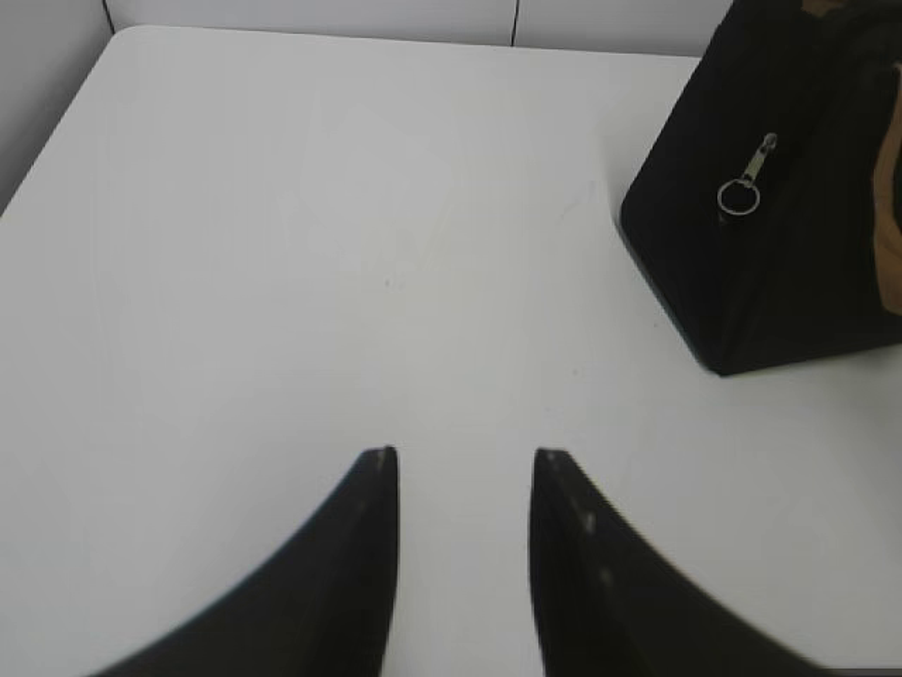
The bag @ 791,240, left or right of the fingertips, and how much? In millimetres, please.
Answer: 167 millimeters right.
How much more forward travel do the fingers need to be level with the bag @ 791,240? In millimetres, please.
Answer: 244 millimeters.
